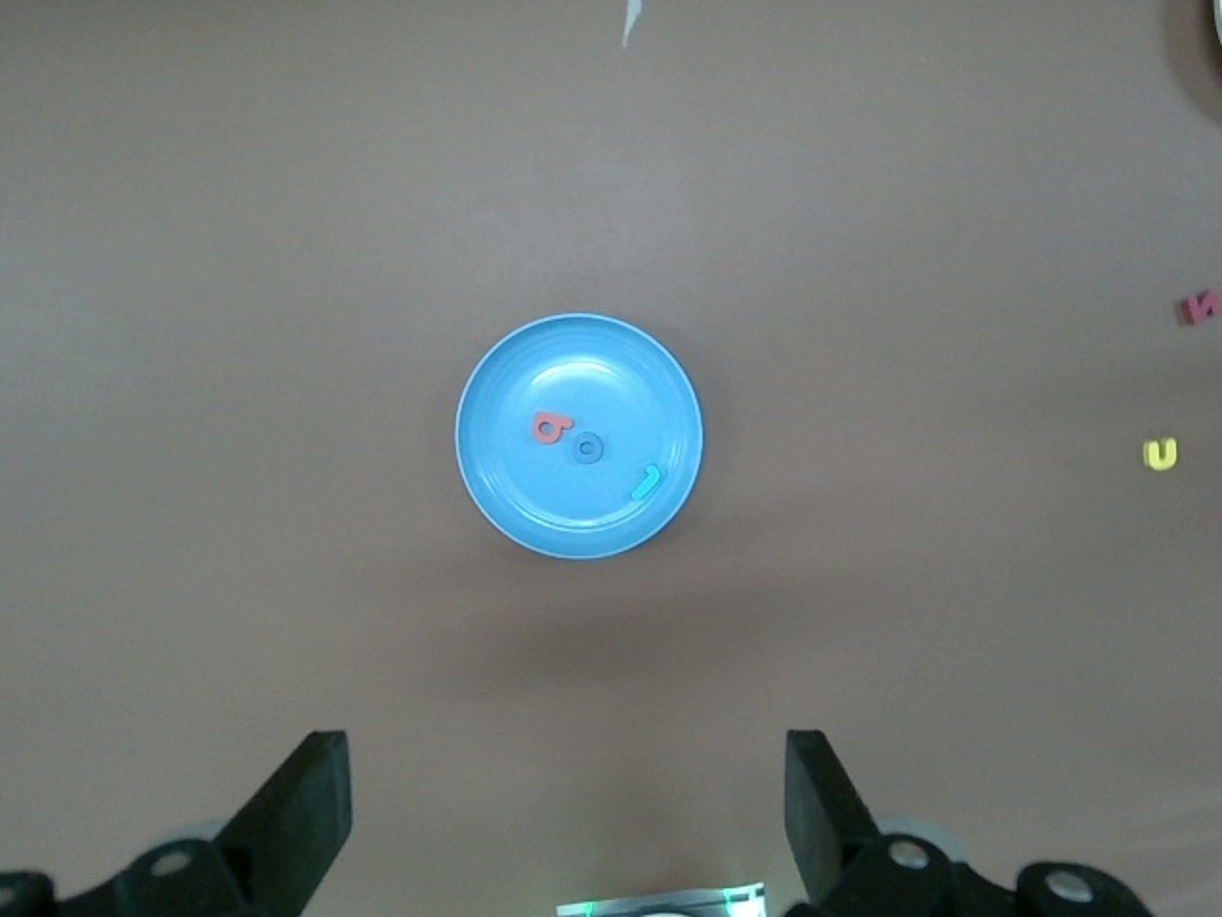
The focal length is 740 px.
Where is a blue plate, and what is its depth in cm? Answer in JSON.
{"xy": [579, 430], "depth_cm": 60.8}
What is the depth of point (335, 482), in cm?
61.9
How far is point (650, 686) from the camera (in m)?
0.650
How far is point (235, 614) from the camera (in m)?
0.637
